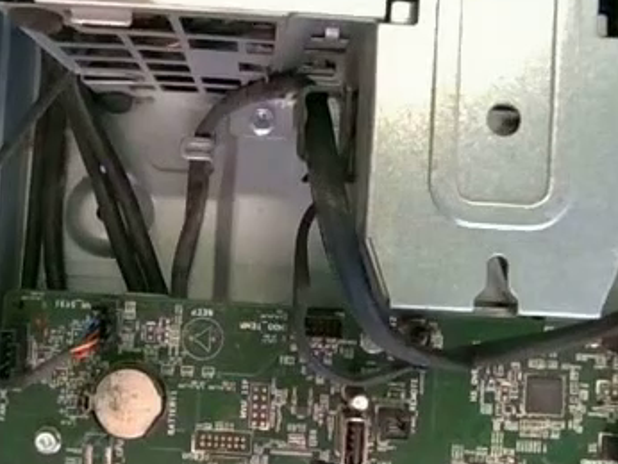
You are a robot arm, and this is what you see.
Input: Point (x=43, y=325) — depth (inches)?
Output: Approximately 8.1 inches.
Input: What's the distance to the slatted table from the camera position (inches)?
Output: Not in the image.
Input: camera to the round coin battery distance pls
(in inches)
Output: Approximately 8.0 inches.
